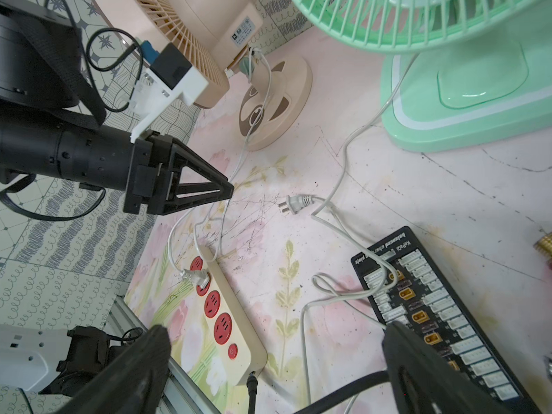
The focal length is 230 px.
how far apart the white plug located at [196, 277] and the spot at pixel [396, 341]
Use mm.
The distance is about 341 millimetres.
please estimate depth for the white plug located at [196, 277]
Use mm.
The white plug located at [196, 277] sits about 375 millimetres away.
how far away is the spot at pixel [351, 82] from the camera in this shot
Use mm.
Roughly 385 millimetres from the viewpoint.
